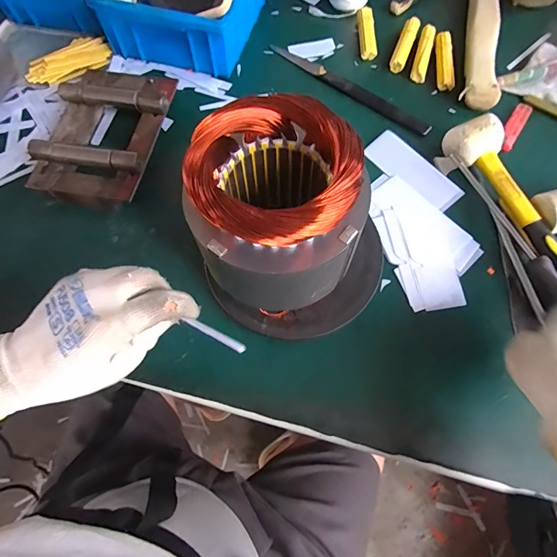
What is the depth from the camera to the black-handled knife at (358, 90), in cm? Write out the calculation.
Edge pixels: (270, 44), (427, 132)
Real span across the line of sight ≈ 25.4 cm
Span in the image = √((427 − 270)² + (132 − 44)²) = 180 px
Focal length ≈ 370 px
Distance = focal length × real span / span in the image = 370 × 25.4 / 180 = 52.2 cm
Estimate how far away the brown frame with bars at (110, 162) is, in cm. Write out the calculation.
Edge pixels: (118, 73), (70, 200)
Real span across the line of sight ≈ 17.2 cm
Span in the image = √((118 − 70)² + (200 − 73)²) = 136 px
Distance = focal length × real span / span in the image = 370 × 17.2 / 136 = 46.8 cm
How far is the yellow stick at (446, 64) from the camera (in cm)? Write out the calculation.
Edge pixels: (443, 31), (446, 91)
Real span across the line of sight ≈ 8.6 cm
Span in the image = √((446 − 443)² + (91 − 31)²) = 60 px
Distance = focal length × real span / span in the image = 370 × 8.6 / 60 = 53.0 cm
